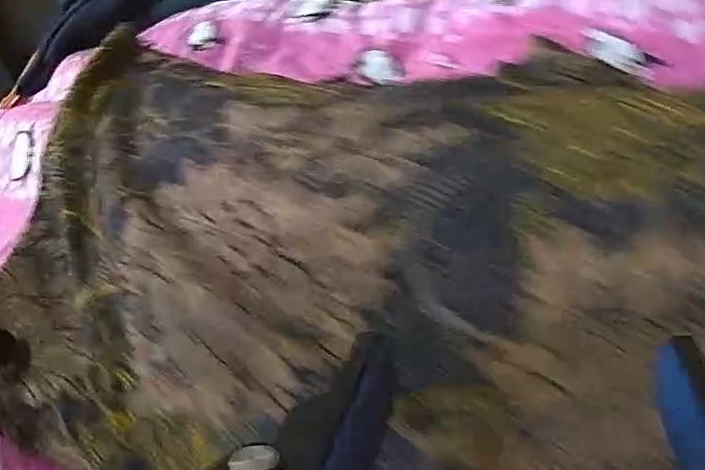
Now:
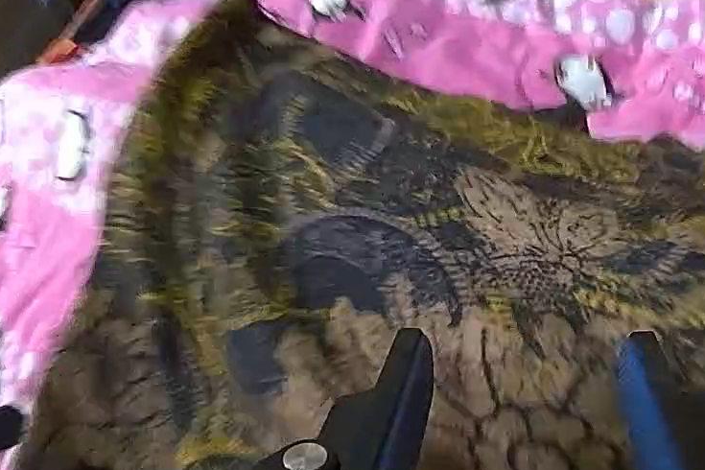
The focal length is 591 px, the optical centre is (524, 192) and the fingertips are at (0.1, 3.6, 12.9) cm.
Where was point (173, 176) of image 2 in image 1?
[83, 158]
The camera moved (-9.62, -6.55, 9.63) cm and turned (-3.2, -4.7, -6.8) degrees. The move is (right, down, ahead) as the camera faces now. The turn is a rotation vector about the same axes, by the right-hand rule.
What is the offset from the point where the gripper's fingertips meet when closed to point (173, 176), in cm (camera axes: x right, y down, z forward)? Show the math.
In image 1: (83, 158)
Lens distortion: too large to triangulate
Depth ≈ 18.8 cm
Right of the camera ≈ -12.8 cm
Down from the camera ≈ -0.6 cm
From the fingertips = (right, down, depth) − fingertips = (-12.8, -0.6, 18.8) − (0.1, 3.6, 12.9) = (-12.9, -4.2, 5.9) cm
Between the fingers? no
